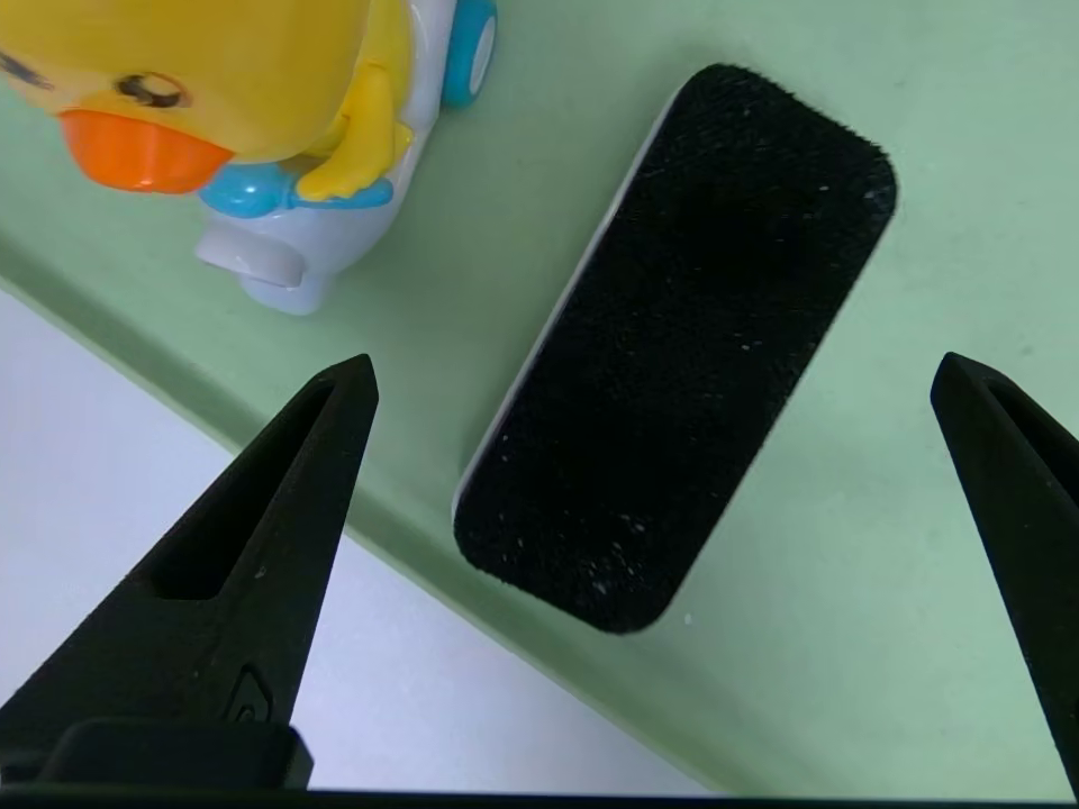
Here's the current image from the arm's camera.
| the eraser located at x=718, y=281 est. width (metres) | 0.054 |
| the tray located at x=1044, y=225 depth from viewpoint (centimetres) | 18.8 |
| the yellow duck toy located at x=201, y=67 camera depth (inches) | 3.3 |
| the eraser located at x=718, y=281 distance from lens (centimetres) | 15.7 |
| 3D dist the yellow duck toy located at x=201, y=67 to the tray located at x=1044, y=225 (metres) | 0.194 |
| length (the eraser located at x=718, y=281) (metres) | 0.121 |
